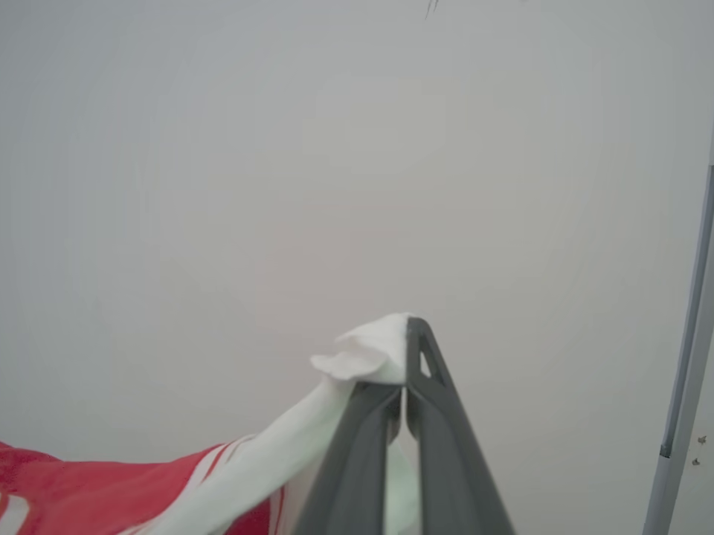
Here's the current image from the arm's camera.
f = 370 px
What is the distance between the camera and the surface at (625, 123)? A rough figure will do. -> approximately 36 centimeters
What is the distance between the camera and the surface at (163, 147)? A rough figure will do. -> approximately 51 centimeters
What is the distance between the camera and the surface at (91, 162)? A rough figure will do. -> approximately 54 centimeters
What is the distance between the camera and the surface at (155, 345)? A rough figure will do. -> approximately 59 centimeters
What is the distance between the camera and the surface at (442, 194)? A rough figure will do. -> approximately 42 centimeters
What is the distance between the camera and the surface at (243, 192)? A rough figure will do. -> approximately 49 centimeters
